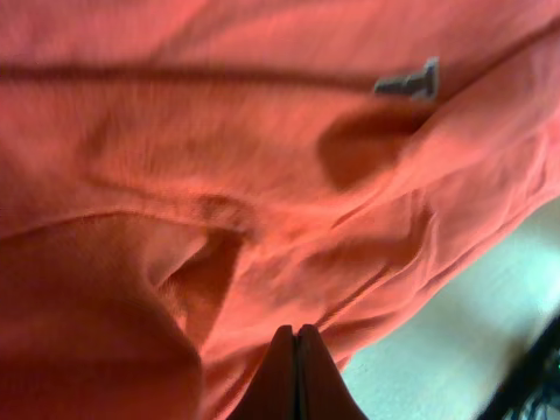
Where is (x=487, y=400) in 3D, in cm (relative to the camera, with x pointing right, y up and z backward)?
(23.4, -21.5, -41.0)

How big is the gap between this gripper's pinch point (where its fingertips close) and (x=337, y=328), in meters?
0.065

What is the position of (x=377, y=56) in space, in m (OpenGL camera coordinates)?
(0.038, 0.059, -0.144)

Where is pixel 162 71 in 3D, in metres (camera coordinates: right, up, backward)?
(-0.030, 0.035, -0.098)

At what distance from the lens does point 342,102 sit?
134mm

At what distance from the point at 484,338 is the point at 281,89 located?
32.9 cm

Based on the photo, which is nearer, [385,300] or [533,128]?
[385,300]

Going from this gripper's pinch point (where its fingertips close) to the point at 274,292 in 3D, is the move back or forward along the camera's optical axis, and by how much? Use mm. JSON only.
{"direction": "forward", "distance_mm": 38}

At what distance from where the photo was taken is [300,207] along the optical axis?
4.86 inches

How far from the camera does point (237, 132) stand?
0.362ft

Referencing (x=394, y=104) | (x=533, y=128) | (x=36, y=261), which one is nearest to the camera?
(x=36, y=261)

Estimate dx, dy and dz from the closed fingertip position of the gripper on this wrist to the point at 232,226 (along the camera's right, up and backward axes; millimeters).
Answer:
(-19, 29, -21)

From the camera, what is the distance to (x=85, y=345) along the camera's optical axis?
0.287 ft

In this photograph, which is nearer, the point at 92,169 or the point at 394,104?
the point at 92,169

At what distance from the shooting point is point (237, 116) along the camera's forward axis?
11.0 centimetres

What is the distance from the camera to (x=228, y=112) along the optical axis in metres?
0.108

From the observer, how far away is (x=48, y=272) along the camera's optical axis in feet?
0.285

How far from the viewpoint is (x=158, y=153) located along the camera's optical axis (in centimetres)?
9.8

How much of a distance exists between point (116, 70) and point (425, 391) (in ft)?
0.972

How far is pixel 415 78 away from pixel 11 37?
0.465ft

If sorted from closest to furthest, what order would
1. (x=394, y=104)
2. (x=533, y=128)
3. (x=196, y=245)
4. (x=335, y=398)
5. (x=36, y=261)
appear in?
1. (x=335, y=398)
2. (x=36, y=261)
3. (x=196, y=245)
4. (x=394, y=104)
5. (x=533, y=128)

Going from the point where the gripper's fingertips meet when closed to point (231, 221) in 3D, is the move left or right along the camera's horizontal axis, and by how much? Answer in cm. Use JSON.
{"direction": "left", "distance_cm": 1.9}

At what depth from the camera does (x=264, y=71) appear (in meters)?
0.116

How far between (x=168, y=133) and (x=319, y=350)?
6.5 centimetres

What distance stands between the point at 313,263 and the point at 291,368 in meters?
0.075

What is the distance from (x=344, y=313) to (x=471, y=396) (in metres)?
0.308

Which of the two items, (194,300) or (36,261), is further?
(194,300)
